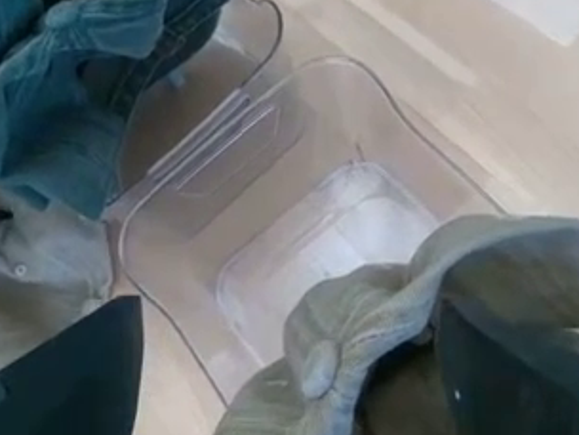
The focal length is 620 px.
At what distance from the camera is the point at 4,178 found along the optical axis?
0.304 m

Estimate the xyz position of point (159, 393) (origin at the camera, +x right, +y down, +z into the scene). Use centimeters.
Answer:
(-8.9, 11.9, 41.1)

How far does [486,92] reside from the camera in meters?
0.418

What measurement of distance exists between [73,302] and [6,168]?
0.514ft

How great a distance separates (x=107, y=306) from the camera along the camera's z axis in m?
0.096

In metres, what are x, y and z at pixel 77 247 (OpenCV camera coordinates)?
(-0.151, 0.021, 0.428)

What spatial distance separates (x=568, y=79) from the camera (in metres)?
0.406

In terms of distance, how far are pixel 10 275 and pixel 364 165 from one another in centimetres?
26.4

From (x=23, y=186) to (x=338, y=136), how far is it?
0.216 m

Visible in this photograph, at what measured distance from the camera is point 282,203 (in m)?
0.433

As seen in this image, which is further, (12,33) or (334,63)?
(334,63)

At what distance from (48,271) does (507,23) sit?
360 mm

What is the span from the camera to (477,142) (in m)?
0.409

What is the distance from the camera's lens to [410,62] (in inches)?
17.37

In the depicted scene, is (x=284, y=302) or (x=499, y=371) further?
(x=284, y=302)

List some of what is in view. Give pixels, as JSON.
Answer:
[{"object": "tan hat", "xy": [433, 386]}]

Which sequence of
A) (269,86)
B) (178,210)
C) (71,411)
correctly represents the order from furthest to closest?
(178,210), (269,86), (71,411)

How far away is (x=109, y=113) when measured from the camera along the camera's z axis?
0.395 metres
